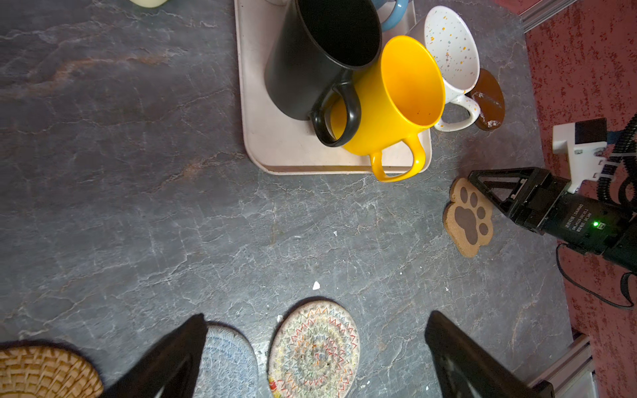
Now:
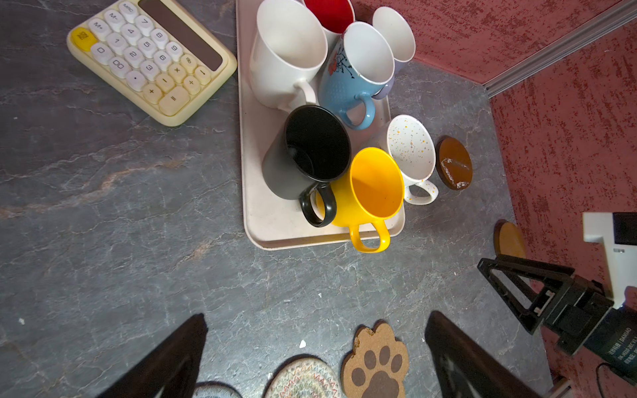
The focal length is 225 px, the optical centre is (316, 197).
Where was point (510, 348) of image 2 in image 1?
[533, 303]
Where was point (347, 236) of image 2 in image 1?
[367, 167]
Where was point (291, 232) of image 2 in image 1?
[301, 159]
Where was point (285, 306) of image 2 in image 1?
[295, 242]
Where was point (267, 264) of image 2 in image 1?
[273, 194]
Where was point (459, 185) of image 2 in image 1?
[490, 124]
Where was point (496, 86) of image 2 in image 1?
[534, 16]
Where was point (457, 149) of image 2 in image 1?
[489, 83]
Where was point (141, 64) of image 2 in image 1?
out of view
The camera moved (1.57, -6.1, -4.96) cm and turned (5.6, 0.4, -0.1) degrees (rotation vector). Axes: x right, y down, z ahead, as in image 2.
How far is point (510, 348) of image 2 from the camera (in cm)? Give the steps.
Same point in image 1: (533, 303)
Lens distortion: small, but non-square pixels can throw off triangulation
Estimated depth: about 46.8 cm
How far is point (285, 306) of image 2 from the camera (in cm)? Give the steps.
Same point in image 1: (295, 242)
Lens distortion: small, but non-square pixels can throw off triangulation
Estimated depth: about 29.0 cm
